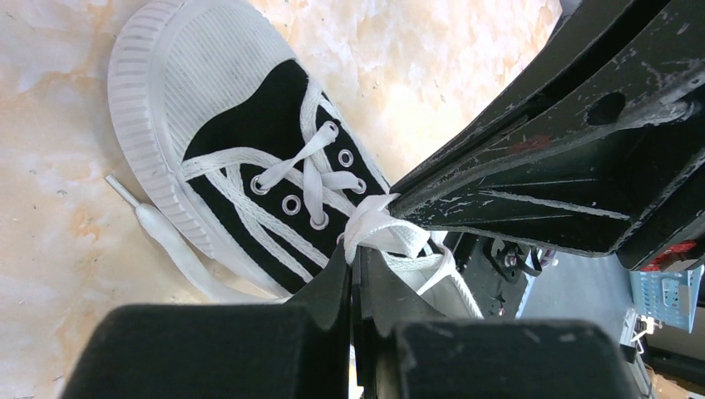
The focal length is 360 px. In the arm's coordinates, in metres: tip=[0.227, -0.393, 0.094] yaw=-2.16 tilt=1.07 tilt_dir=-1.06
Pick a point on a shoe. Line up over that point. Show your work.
Shoe: pixel (258, 174)
Going straight down, the gripper lands at: (358, 246)
Gap right in the picture ~ -0.030 m
Gap up in the picture ~ 0.030 m
Picture right, in the arm's axes = (cos(yaw), sin(yaw)) = (cos(-2.16), sin(-2.16)) = (-0.556, -0.831)
Picture up, in the arm's axes = (-sin(yaw), cos(yaw)) = (0.831, -0.556)
Move = gap right * picture right + gap up * picture up = -0.030 * (-0.556, -0.831) + 0.030 * (0.831, -0.556) = (0.042, 0.008) m
Goal = tip + move = (0.227, -0.393) + (0.042, 0.008) = (0.269, -0.385) m
Distance to move = sqrt(0.042**2 + 0.008**2) = 0.043 m
Lined up already (within 0.02 m)? 0.043 >= 0.02, so no
